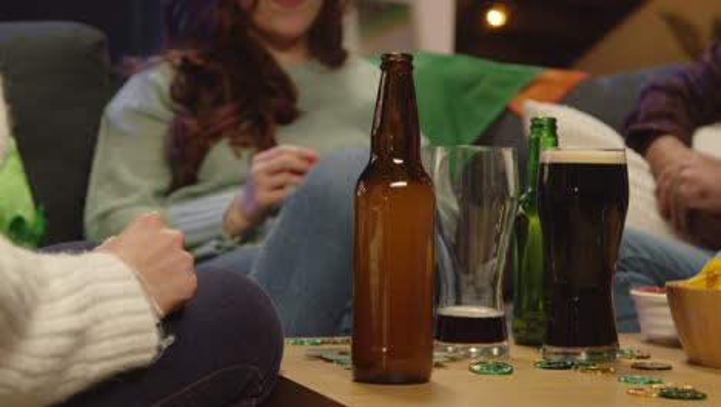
Would the brown glass beer bottle located at (395,242) go between two walls 0.09 feet apart?
[a] Yes
[b] No
b
Ranking the green knit sweater located at (221,170) and the brown glass beer bottle located at (395,242) by distance from the camera, which comes out farther?
[a] the brown glass beer bottle
[b] the green knit sweater
b
What's the real length of the brown glass beer bottle located at (395,242), longest dimension?
[a] 0.2 feet
[b] 0.4 feet
[c] 0.9 feet
[d] 2.0 feet
c
How far are the green knit sweater located at (221,170) and the brown glass beer bottle located at (395,242) from each other?
[a] 1.0 feet
[b] 3.8 feet
[c] 7.4 feet
[d] 1.9 feet
b
